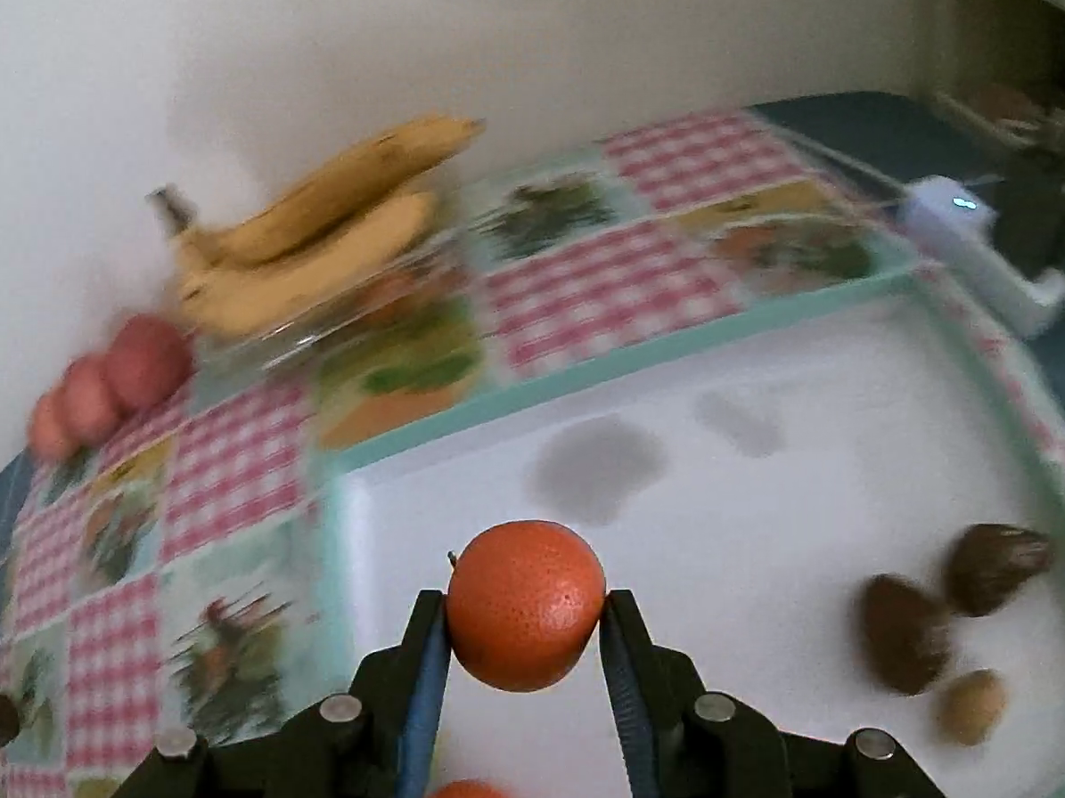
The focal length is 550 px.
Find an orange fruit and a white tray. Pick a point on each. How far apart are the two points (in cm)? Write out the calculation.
Orange fruit: pixel (524, 587), depth ≈ 10.6 cm
White tray: pixel (816, 454), depth ≈ 20.2 cm
Gap across the image ≈ 12.5 cm
Depth gap = 20.2 - 10.6 = 9.6 cm
Total distance = √(gap across the image² + depth gap²) = √(12.5² + 9.6²) = 15.8 cm
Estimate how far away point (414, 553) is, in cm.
23.3
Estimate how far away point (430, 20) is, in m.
0.29
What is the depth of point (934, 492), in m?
0.18
